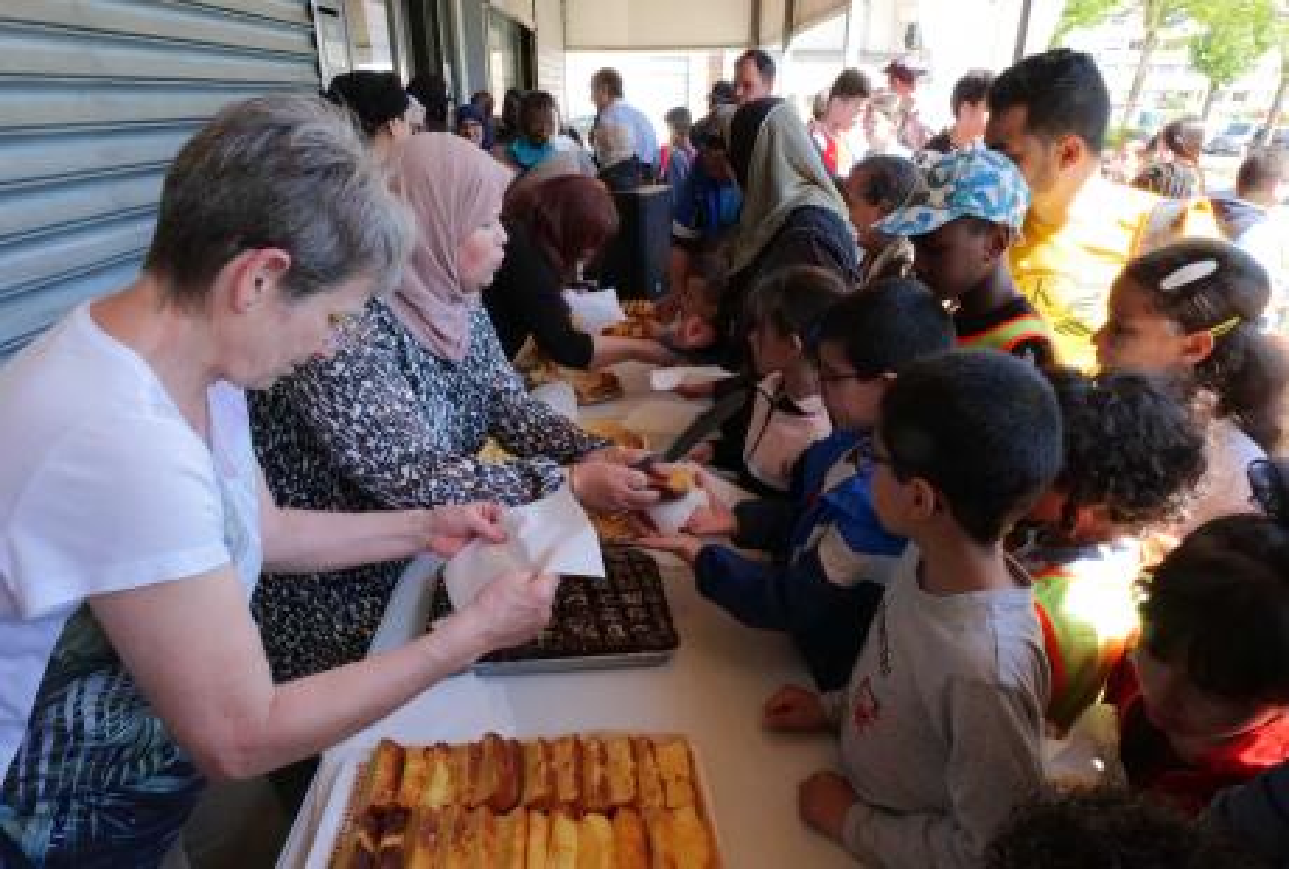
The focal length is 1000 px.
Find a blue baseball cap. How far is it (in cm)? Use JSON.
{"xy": [962, 194], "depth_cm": 170.8}
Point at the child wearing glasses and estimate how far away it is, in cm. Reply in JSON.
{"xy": [825, 494], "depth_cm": 138.5}
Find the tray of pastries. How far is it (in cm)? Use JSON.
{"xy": [592, 623], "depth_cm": 141.0}
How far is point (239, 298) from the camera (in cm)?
98.7
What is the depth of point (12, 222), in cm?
181.4
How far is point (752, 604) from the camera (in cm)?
136.6
